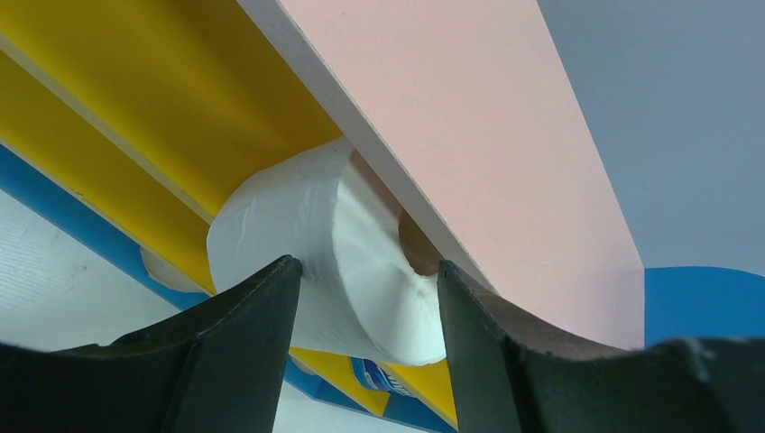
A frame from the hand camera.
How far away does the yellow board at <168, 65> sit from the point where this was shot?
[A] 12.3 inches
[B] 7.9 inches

B

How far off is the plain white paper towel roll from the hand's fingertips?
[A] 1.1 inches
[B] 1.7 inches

A

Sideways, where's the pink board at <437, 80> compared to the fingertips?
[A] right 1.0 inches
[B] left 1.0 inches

A

